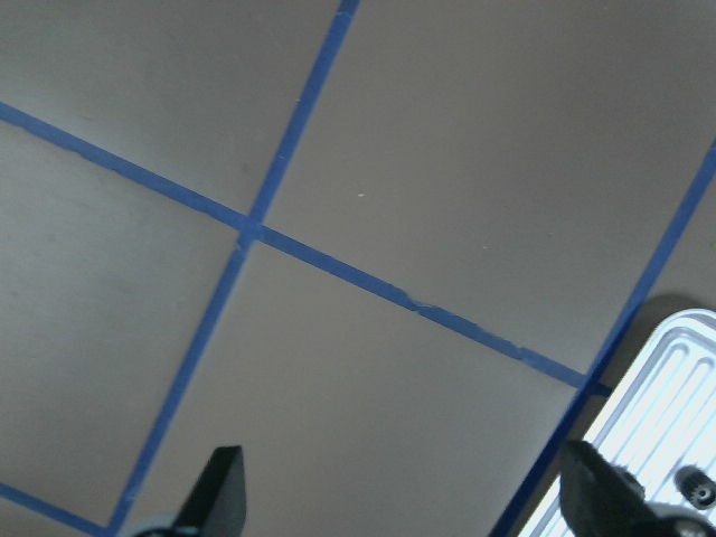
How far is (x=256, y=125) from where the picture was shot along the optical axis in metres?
0.304

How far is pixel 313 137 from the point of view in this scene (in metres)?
0.305

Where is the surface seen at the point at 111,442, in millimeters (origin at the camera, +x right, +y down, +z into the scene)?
(-166, 116, 338)

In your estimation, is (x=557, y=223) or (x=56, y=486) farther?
(x=56, y=486)

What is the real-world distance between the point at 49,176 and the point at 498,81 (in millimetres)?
272

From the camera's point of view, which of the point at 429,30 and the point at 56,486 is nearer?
the point at 429,30

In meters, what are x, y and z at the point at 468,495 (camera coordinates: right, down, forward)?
(0.069, 0.153, 0.343)

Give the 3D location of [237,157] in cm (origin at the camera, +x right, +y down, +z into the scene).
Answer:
(-7.5, -6.4, 30.7)

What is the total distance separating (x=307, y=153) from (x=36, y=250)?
0.583 ft

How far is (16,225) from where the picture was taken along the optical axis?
1.033 feet

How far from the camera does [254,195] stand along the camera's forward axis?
311 millimetres

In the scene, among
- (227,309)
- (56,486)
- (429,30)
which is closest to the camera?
(429,30)

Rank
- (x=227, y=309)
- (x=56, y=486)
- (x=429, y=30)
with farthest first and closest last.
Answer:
1. (x=56, y=486)
2. (x=227, y=309)
3. (x=429, y=30)

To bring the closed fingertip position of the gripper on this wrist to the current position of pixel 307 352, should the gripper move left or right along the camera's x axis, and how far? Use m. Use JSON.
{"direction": "left", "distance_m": 0.047}

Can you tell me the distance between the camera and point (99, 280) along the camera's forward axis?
1.050ft

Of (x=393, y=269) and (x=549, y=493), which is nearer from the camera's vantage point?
(x=393, y=269)

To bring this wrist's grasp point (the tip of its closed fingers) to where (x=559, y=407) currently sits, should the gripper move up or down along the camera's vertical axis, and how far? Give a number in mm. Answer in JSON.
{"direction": "down", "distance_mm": 32}

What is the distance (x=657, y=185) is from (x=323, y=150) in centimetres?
20.1

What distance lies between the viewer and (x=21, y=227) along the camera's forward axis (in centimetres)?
31.5

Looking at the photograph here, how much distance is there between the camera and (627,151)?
1.006ft

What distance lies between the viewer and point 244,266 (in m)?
0.318

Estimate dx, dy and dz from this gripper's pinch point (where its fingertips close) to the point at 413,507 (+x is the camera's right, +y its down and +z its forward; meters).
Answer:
(0.022, 0.102, 0.185)

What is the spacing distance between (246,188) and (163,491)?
0.209 m

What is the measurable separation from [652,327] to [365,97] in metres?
0.227

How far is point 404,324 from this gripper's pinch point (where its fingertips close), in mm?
166

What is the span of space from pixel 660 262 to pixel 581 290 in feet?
0.167

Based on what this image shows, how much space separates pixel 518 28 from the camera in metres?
0.296
